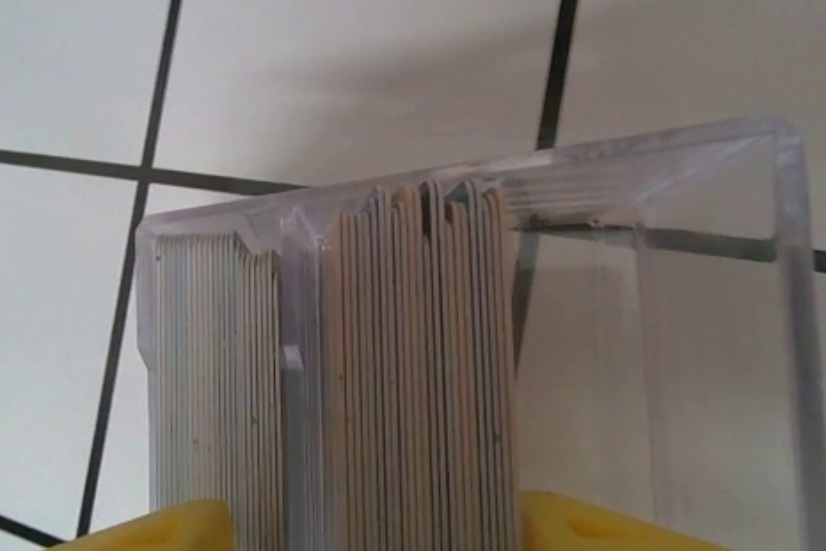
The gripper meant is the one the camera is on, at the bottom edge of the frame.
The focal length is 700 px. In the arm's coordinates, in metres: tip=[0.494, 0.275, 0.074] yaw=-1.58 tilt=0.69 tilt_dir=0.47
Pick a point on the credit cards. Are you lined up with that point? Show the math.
Credit cards: pixel (407, 427)
Going straight down, the gripper lands at: (368, 533)
Error right in the picture ≈ 0.009 m
Error up in the picture ≈ 0.015 m
Picture right, in the arm's axes = (cos(yaw), sin(yaw)) = (cos(-1.58), sin(-1.58)) = (-0.009, -1.000)
Picture up, in the arm's axes = (-sin(yaw), cos(yaw)) = (1.000, -0.009)
Move = error right × picture right + error up × picture up = 0.009 × (-0.009, -1.000) + 0.015 × (1.000, -0.009) = (0.015, -0.009) m
Target = tip + move = (0.494, 0.275) + (0.015, -0.009) = (0.509, 0.266) m
Length of the move = √(0.015² + (-0.009)²) = 0.017 m
Lined up (within 0.02 m)? 0.017 < 0.02, so yes
